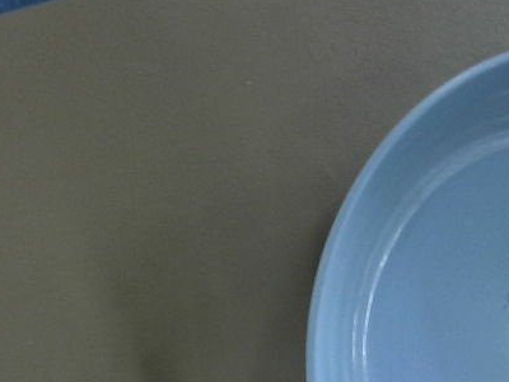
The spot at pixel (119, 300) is 0.000 m above the tabletop.
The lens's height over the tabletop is 0.186 m.
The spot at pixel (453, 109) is 0.016 m above the tabletop.
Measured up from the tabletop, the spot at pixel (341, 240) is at 0.018 m.
